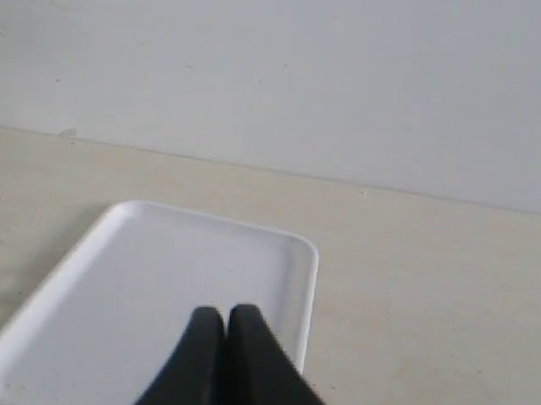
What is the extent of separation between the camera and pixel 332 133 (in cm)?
67.6

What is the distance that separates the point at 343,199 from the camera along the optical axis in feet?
2.192

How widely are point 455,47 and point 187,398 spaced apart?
1.954 feet

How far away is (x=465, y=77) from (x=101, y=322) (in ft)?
1.416

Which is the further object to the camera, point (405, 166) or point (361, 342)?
point (405, 166)

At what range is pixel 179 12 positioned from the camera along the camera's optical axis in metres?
0.620

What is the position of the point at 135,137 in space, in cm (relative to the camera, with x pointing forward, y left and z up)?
(69.4, 15.6, 7.5)

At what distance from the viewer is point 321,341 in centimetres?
45.6

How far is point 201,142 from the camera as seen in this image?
0.692 metres

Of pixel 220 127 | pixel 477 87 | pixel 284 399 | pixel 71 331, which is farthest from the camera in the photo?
pixel 220 127

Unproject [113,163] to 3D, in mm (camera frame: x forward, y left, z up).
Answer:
(655, 172, 42)

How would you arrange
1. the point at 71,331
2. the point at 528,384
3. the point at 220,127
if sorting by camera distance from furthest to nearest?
the point at 220,127 → the point at 528,384 → the point at 71,331

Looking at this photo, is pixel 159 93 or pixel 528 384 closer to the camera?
pixel 528 384

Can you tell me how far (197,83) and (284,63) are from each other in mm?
98

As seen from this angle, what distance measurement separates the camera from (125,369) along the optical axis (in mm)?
394

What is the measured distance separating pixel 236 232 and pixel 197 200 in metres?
0.072

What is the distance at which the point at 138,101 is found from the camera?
2.205 feet

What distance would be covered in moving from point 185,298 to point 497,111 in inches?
15.22

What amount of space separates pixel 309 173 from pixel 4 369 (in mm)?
413

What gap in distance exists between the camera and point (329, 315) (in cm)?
48.4

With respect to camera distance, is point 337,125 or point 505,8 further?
point 337,125

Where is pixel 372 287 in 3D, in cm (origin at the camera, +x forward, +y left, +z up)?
(53.1, -8.7, -7.2)

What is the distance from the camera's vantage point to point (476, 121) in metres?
0.655
